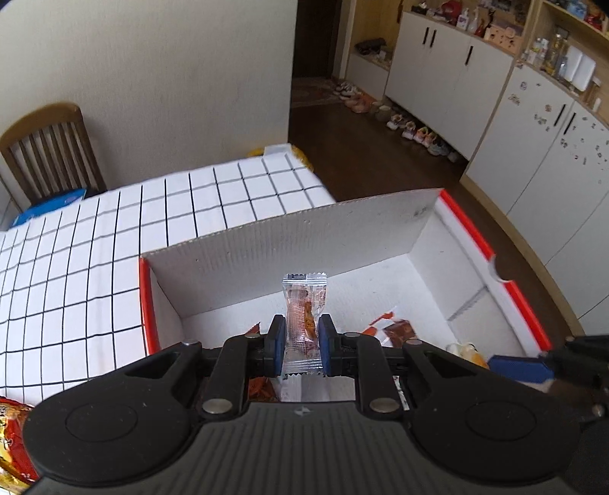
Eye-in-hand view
Input: Okay, how far behind the orange snack at (308, 315) does the tablecloth at (95, 267) sit, in centimeters? Digits only.
Output: 14.9
Input: Quick one: depth of the spot at pixel (216, 148), in centimeters? Digits only.
Output: 108.7
Input: If you stretched a string from the orange snack at (308, 315) straight to the tablecloth at (95, 267), how long would it be, in centimeters? Digits only.
Output: 29.8
Input: Would you say the spot at pixel (400, 320) sits under 10 centimeters away from the camera? Yes or no?
Output: No
Input: depth from camera for the spot at pixel (146, 124)
(in centimeters) Digits only.
Output: 85.7
Input: In terms of distance from the camera, does the spot at pixel (300, 114) exceed the spot at pixel (480, 97)? Yes or no?
Output: Yes
